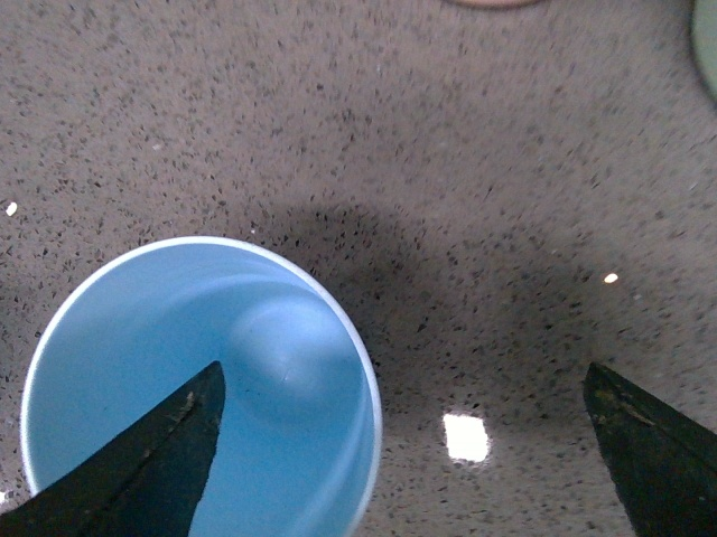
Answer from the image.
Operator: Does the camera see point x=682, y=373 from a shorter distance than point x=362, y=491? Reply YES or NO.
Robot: NO.
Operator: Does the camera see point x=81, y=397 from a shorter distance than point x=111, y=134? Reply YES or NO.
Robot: YES.
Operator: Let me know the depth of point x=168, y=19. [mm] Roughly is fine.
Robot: 187 mm.
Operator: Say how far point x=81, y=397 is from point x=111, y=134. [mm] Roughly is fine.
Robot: 126 mm.
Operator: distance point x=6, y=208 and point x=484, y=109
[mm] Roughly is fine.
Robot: 202 mm.
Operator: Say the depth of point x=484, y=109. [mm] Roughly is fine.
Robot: 174 mm.
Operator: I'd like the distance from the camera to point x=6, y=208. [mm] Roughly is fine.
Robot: 187 mm.
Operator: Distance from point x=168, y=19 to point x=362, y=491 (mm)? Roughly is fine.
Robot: 198 mm.
